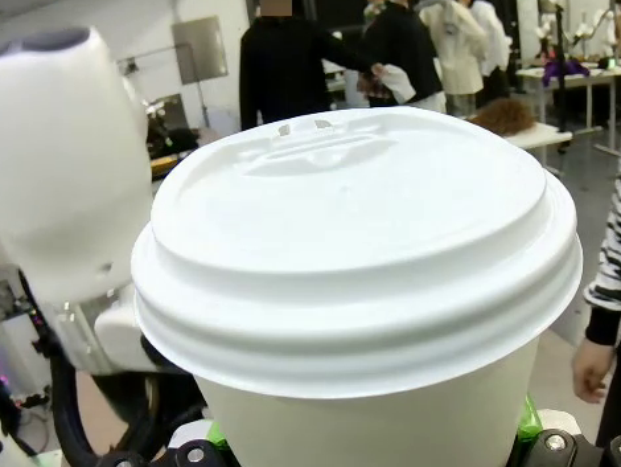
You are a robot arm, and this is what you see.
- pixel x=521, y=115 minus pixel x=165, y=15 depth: -12.2 ft.
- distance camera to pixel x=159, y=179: 6.8 ft.
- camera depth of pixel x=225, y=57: 19.9 ft.
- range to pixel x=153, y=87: 19.1 ft.
